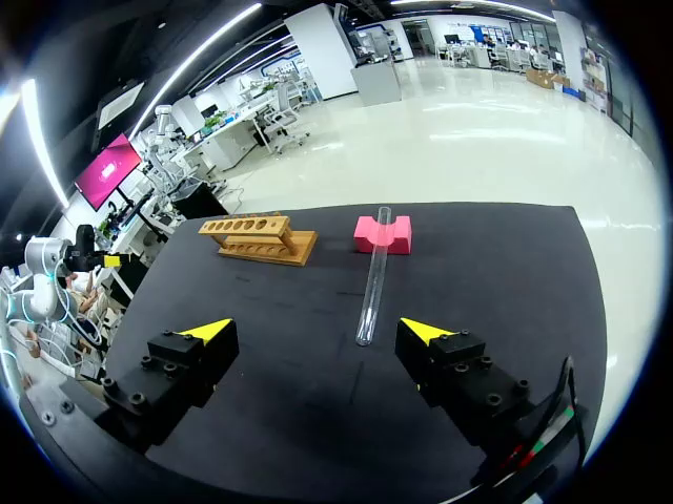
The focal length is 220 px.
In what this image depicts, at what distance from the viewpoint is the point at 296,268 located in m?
0.373

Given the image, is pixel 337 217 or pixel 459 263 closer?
pixel 459 263

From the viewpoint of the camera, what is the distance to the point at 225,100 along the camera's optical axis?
5196 mm

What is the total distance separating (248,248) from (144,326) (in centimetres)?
40.5

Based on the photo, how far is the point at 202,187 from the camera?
1944 millimetres

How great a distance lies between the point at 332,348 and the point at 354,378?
51mm

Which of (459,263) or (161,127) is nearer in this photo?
(459,263)

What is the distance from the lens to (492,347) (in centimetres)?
17.9

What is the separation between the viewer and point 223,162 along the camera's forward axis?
3.578m

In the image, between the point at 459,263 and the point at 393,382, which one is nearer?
the point at 393,382

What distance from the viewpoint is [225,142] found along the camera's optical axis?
11.069ft

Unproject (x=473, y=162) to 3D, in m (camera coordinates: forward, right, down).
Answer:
(1.523, 1.325, -0.723)

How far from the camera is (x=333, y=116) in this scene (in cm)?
345.7

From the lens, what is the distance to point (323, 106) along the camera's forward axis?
419.6 centimetres

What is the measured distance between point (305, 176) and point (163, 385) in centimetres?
237.2

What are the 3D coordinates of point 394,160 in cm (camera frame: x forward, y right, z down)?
(192.2, 68.3, -80.0)

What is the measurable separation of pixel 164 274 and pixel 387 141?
7.887 feet

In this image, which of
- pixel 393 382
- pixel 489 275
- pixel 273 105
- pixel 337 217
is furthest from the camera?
pixel 273 105

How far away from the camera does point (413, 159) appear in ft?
6.014

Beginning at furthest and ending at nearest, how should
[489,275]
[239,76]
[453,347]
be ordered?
[239,76] → [489,275] → [453,347]

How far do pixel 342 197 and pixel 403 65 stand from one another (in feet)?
17.005

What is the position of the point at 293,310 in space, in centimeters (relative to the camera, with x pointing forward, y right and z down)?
(32.0, -4.3, 9.8)

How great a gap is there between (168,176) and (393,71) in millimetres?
3754
